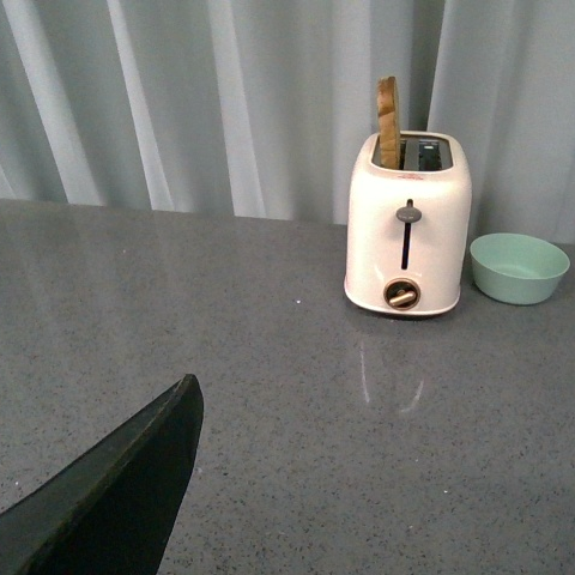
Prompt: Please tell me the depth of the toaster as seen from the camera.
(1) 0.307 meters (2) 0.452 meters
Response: 2

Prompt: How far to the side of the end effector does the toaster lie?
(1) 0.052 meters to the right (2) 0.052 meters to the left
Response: 1

